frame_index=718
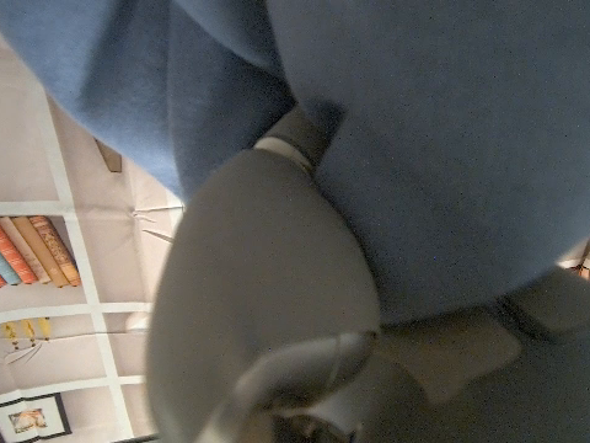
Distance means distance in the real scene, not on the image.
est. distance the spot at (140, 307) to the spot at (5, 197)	0.228 m.
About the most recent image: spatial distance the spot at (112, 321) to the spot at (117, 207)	0.192 m.
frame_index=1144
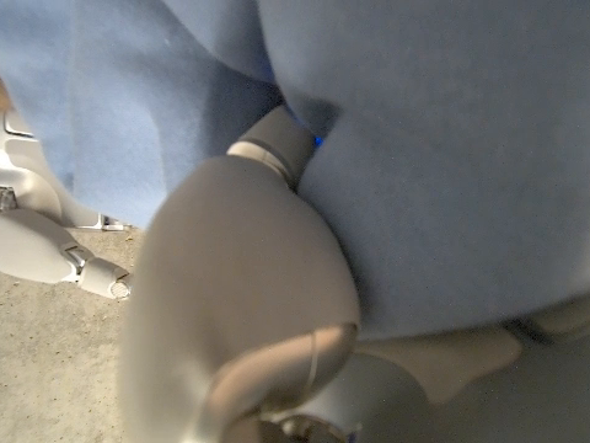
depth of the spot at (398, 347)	0.060 m.
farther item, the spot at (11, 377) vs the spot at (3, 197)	The spot at (11, 377).
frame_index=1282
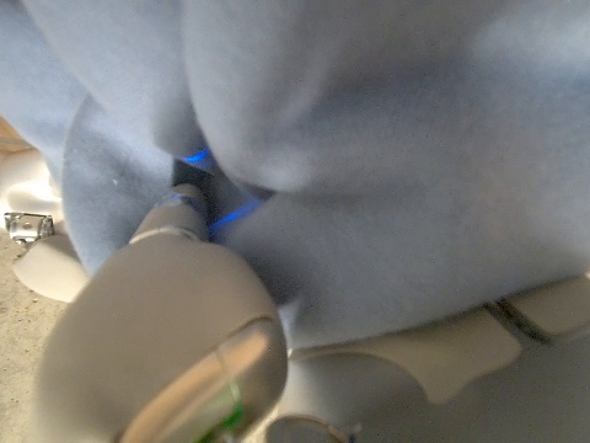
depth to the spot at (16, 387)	0.529 m.
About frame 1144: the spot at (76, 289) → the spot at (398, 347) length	0.668 m.
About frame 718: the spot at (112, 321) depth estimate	0.505 m.
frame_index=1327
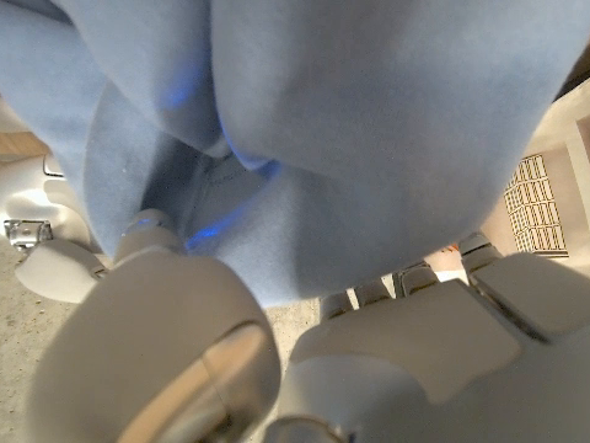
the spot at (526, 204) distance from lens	0.355 m.
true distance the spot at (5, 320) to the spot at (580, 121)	0.929 m.
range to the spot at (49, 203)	0.292 m.
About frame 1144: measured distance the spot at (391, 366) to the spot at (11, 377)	0.713 m.
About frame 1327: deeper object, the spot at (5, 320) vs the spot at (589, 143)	The spot at (5, 320).
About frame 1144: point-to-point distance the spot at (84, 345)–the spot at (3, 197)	0.398 m.
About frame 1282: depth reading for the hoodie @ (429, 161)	0.055 m.
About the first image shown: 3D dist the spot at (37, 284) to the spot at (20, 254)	0.050 m.
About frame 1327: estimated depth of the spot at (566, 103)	0.296 m.
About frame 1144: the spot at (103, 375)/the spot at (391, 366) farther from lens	The spot at (103, 375).
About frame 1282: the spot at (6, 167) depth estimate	0.263 m.
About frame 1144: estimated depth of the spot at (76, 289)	0.564 m.
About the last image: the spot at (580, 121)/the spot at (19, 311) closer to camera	The spot at (580, 121).
